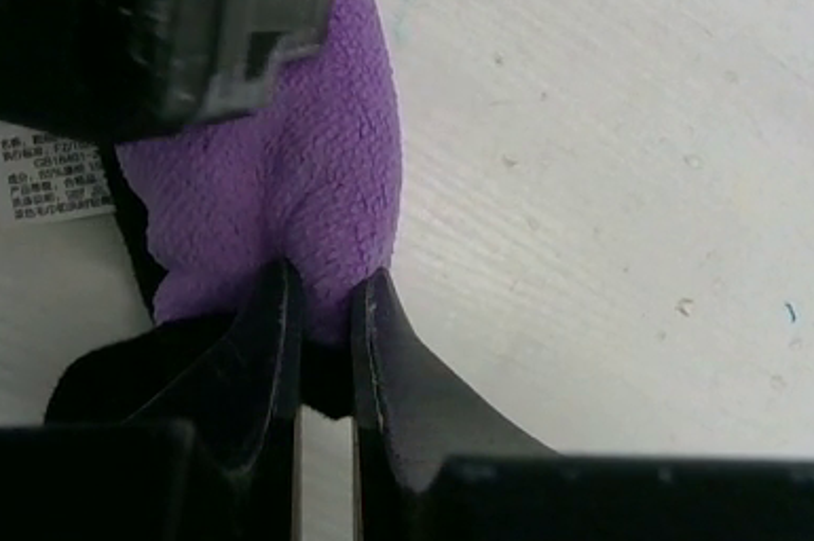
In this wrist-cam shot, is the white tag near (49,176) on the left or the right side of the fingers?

left

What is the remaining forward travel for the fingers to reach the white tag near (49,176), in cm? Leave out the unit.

2.8

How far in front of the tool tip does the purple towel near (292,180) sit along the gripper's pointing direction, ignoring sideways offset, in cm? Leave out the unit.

0.8

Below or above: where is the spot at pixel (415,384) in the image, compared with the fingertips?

below

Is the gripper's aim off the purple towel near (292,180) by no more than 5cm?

yes

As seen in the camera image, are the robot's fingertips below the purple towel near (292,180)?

yes

